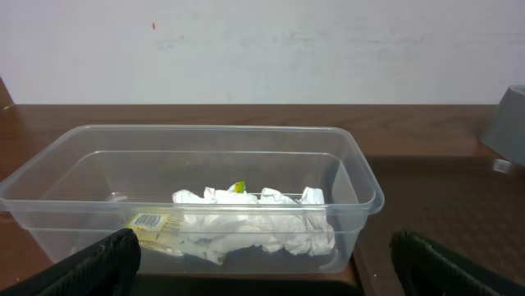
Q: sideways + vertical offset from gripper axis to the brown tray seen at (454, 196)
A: right by 25.5cm, down by 14.1cm
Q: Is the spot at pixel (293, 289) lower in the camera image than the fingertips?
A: yes
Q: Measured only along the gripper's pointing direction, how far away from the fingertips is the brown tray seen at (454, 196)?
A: 21.9cm
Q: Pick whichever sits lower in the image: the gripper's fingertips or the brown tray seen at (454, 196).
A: the gripper's fingertips
